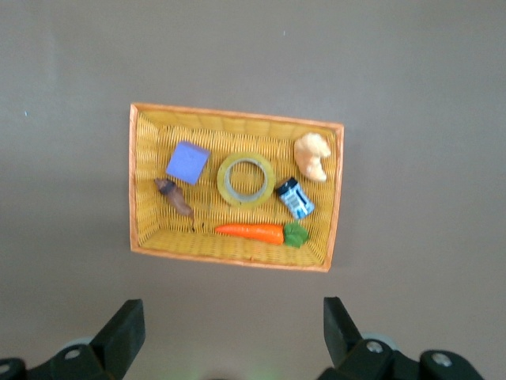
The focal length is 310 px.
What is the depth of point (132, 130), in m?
0.553
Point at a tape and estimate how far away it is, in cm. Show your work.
Position in the image: (247, 201)
Edges: (217, 180), (274, 180)
Size in the image = 274 - 217 = 57 px
Real size ≈ 11.1 cm
Distance = focal length × real size / size in the image = 310 × 11.1 / 57 = 60.4 cm
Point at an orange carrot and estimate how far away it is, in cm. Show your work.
Position in the image: (264, 233)
Edges: (217, 227), (283, 235)
Size in the image = √((283 - 217)² + (235 - 227)²) = 66 px
Real size ≈ 13.5 cm
Distance = focal length × real size / size in the image = 310 × 13.5 / 66 = 63.4 cm
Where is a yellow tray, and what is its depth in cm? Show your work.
Position in the image: (160, 233)
Edges: (128, 178), (339, 198)
Size in the image = √((339 - 128)² + (198 - 178)²) = 212 px
Real size ≈ 39.7 cm
Distance = focal length × real size / size in the image = 310 × 39.7 / 212 = 58.1 cm
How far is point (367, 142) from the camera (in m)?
0.618
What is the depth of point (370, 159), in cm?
62.3
